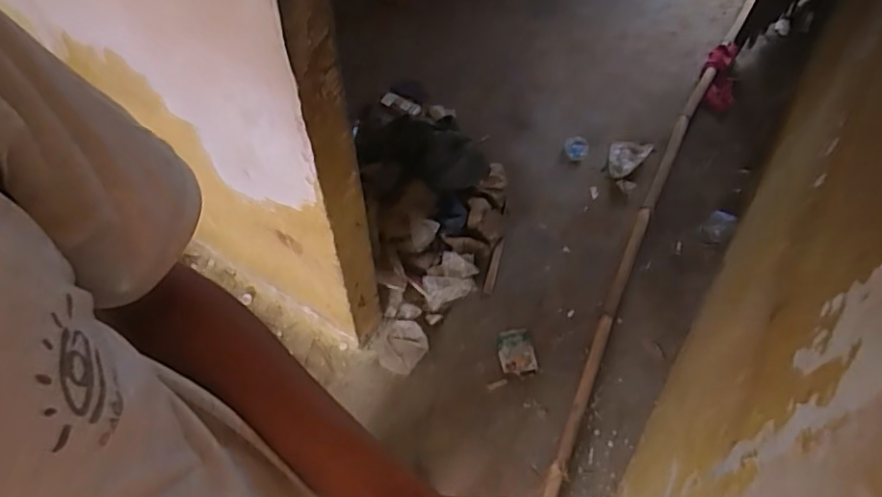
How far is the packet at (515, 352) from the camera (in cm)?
158.3
